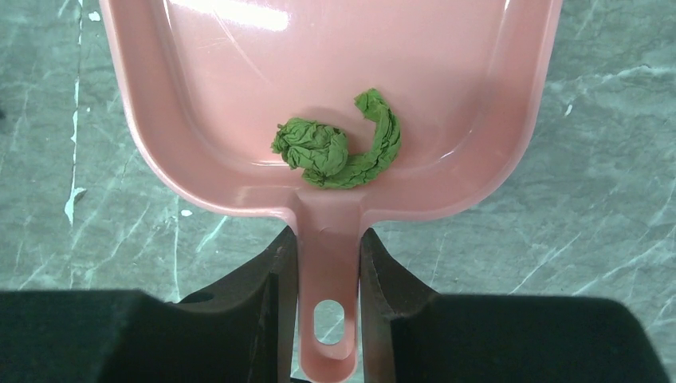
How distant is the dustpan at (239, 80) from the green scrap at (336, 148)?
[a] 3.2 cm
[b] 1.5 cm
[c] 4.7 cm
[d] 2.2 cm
c

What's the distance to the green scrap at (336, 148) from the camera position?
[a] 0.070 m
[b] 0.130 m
b

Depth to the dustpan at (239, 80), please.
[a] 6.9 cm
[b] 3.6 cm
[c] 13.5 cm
c

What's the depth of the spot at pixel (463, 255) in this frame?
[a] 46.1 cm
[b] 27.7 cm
b

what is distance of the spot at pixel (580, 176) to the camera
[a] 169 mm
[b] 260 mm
b

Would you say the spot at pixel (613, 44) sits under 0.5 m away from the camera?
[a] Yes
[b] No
a

